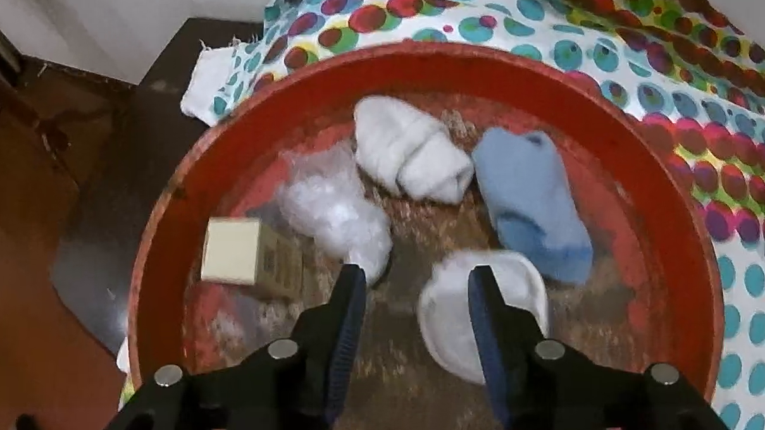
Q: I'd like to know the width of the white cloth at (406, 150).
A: Roughly 4.7cm.
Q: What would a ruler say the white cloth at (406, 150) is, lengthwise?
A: I make the white cloth at (406, 150) about 6.9cm.
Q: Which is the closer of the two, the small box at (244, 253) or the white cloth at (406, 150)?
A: The small box.
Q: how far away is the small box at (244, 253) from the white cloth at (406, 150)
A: The distance is about 9.6cm.
